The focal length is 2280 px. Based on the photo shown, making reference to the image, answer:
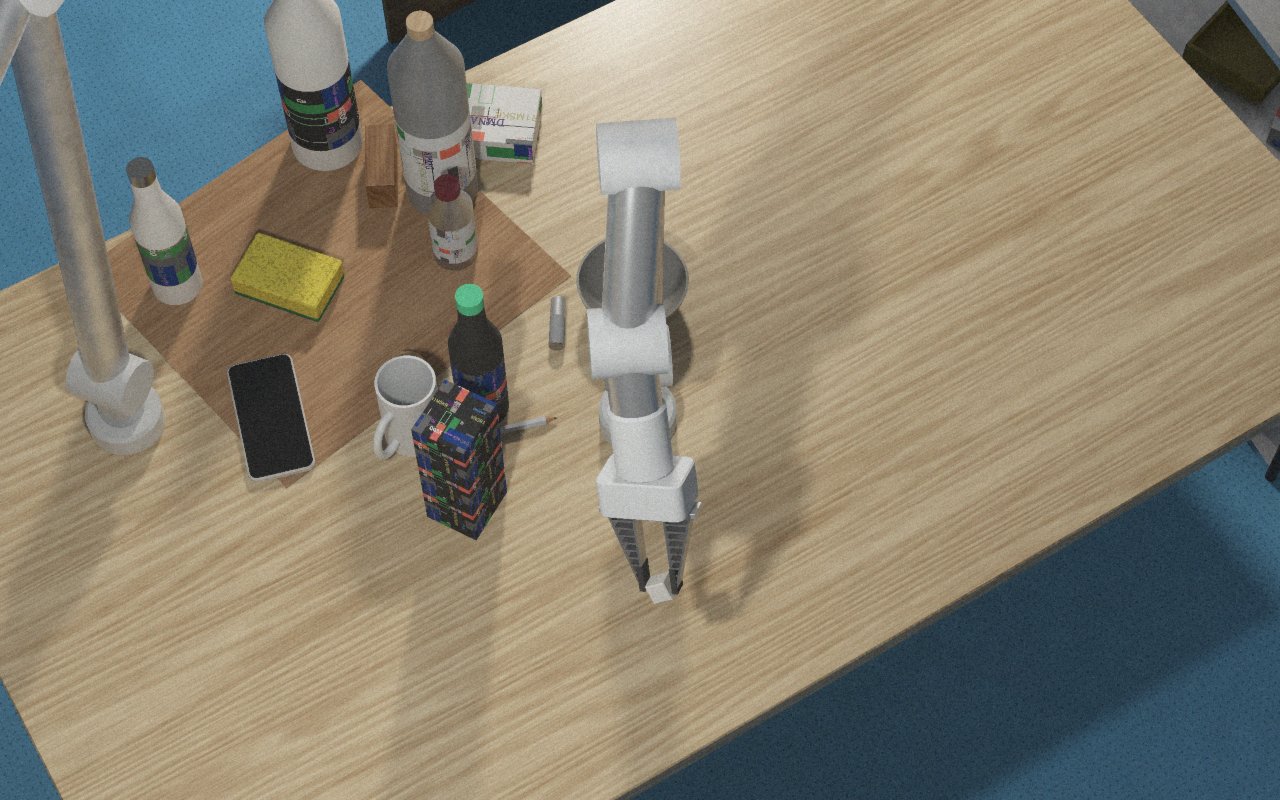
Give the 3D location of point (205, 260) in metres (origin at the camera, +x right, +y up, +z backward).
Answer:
(-0.521, 0.167, -2.726)

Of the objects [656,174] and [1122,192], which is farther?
[1122,192]

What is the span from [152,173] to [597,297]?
53.4cm

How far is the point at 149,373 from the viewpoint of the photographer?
2531mm

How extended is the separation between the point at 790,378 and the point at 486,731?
0.553 meters

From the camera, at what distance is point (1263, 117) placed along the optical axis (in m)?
3.205

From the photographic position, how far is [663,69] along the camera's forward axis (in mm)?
2873

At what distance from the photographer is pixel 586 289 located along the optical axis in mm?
2673

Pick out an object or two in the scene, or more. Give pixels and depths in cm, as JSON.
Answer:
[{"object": "bottle", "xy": [162, 237], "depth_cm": 257.7}]

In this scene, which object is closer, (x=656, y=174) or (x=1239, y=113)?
(x=656, y=174)

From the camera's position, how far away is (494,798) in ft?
7.803

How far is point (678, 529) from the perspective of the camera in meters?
2.254

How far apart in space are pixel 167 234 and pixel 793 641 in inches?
33.09

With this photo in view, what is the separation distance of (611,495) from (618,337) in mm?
179

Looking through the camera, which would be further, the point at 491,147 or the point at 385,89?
the point at 385,89

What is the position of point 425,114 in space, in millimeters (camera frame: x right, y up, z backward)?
(-244, 324, -2584)

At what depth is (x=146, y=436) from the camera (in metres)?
2.573

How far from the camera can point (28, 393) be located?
8.642 ft
